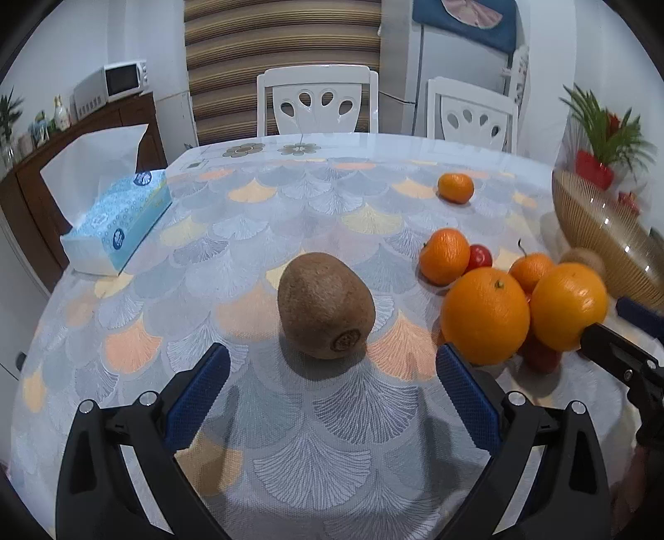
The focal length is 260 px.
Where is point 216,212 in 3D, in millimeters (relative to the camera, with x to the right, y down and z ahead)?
(-126, -66, 252)

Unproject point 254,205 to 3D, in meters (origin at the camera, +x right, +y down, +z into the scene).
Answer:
(-0.084, -0.073, 0.259)

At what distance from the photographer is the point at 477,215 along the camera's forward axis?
0.259 meters

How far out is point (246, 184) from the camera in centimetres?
29.2

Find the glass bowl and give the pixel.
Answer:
[601, 224]

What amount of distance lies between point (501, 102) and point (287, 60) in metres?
1.307

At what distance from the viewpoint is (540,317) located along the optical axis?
4.15 inches

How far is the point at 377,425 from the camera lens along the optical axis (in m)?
0.114

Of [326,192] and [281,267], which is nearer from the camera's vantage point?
[281,267]

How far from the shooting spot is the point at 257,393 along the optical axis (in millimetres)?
127

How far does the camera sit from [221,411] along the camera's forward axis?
0.383ft

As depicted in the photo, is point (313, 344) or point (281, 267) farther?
point (281, 267)

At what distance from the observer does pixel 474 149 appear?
1.649ft

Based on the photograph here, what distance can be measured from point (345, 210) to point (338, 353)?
0.162m

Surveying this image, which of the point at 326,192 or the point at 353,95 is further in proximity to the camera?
the point at 353,95

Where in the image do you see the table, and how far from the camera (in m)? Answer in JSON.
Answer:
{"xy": [315, 436], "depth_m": 0.111}

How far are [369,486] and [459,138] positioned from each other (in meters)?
0.887

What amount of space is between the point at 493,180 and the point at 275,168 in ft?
1.084

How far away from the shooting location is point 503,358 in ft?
0.373

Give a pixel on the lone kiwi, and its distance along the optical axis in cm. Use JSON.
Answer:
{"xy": [325, 305], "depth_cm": 11.4}
